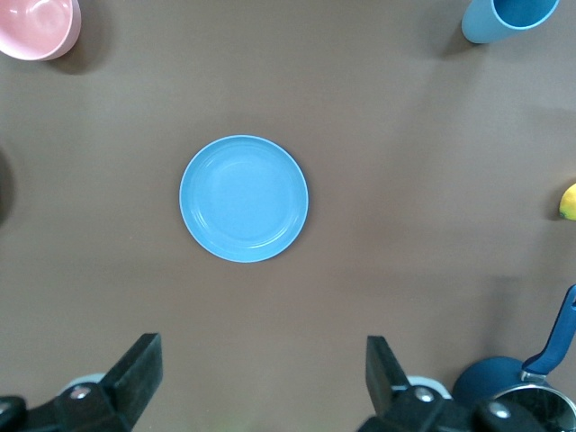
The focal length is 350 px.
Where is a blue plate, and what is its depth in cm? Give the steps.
Pixel: (245, 198)
Edge pixels: (179, 198), (309, 198)
Span in the image = 309 − 179 = 130 px
Physical span ≈ 20.5 cm
Depth = focal length × physical span ÷ span in the image = 350 × 20.5 ÷ 130 = 55.2 cm
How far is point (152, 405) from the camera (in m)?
0.64
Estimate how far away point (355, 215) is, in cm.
56.3
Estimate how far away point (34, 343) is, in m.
0.62
